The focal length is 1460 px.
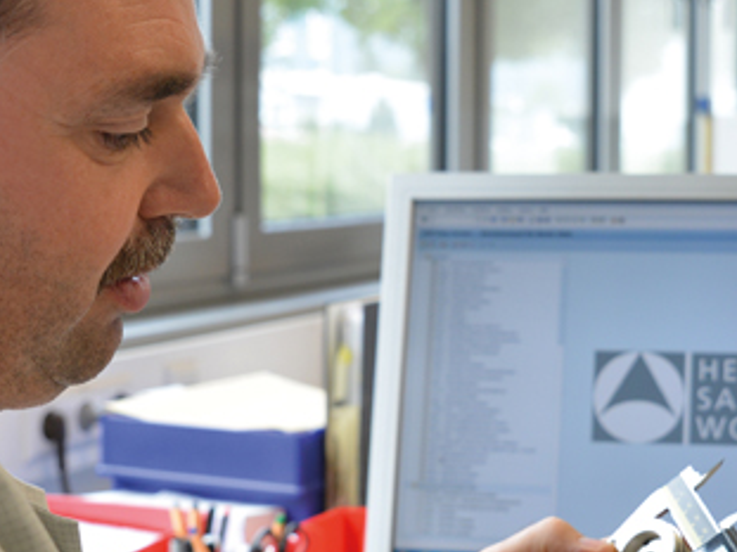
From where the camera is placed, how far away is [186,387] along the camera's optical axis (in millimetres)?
1915

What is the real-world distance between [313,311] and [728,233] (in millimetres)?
1359

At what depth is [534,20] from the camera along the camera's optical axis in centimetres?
378

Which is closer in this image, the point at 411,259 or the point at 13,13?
the point at 13,13

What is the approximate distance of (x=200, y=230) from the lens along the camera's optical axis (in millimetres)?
2476

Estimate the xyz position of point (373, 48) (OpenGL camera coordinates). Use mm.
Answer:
(12, 477, -3092)

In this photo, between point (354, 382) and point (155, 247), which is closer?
point (155, 247)

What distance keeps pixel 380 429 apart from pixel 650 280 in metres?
0.26

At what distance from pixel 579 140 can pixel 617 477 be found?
299cm

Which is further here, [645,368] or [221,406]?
[221,406]

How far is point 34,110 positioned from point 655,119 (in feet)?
13.4

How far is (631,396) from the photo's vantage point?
1.20 metres

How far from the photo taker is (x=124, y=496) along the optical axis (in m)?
1.64

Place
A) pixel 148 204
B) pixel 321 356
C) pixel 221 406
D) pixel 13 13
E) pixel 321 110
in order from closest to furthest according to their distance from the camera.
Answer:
1. pixel 13 13
2. pixel 148 204
3. pixel 221 406
4. pixel 321 356
5. pixel 321 110

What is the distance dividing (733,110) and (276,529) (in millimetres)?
4459

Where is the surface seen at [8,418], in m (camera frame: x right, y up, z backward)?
(-0.42, -0.17, -1.78)

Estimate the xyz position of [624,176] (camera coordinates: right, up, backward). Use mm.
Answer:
(221, 86, -1249)

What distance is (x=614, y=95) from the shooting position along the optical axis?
417 cm

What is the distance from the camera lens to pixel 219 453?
5.46ft

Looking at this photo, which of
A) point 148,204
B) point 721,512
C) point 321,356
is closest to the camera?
point 148,204

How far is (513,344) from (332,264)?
167 centimetres

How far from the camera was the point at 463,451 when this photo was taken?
123cm

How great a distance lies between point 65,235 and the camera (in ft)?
2.43
